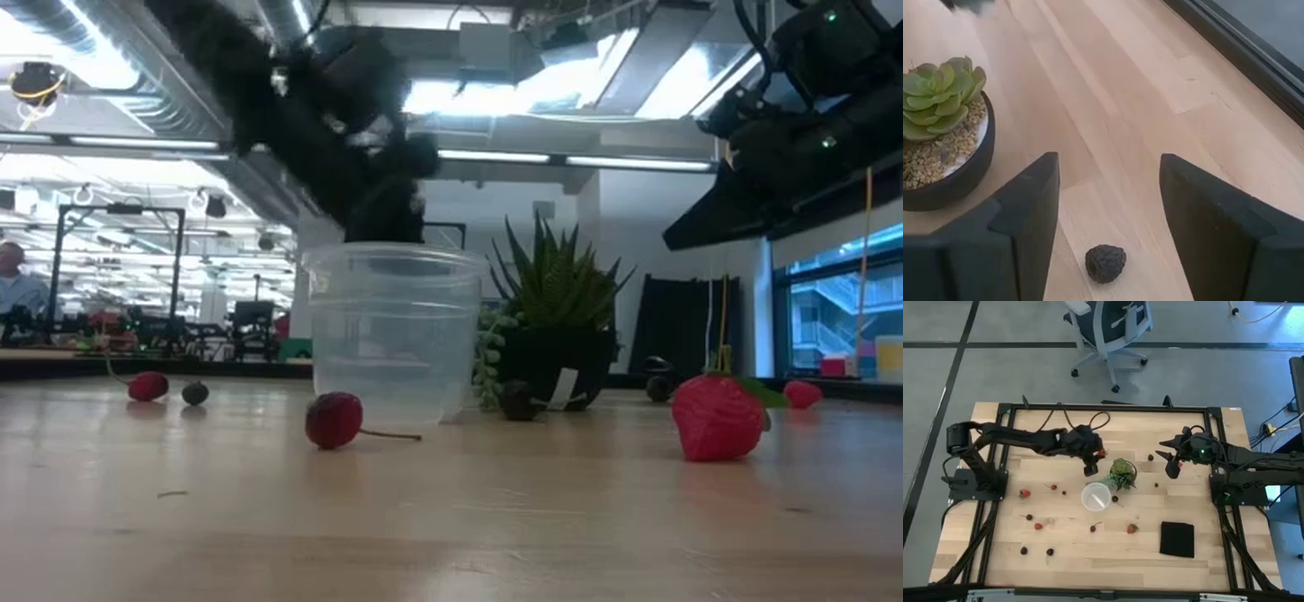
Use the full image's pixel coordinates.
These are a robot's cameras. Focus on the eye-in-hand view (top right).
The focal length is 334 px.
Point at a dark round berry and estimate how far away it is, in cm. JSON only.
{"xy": [1106, 262], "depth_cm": 21.1}
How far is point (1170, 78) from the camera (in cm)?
34.5
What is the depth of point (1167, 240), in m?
0.24
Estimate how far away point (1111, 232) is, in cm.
23.9
